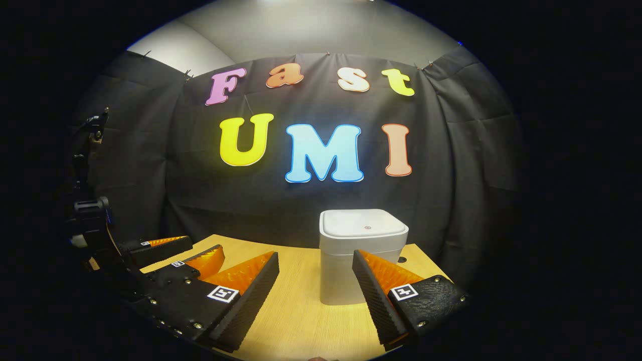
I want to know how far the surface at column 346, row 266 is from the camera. 28.9 cm
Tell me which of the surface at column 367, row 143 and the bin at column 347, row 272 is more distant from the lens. the surface at column 367, row 143
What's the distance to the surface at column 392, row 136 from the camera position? 70.8 cm
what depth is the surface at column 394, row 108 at 70.5 cm
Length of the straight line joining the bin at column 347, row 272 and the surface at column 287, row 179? 52.2 cm
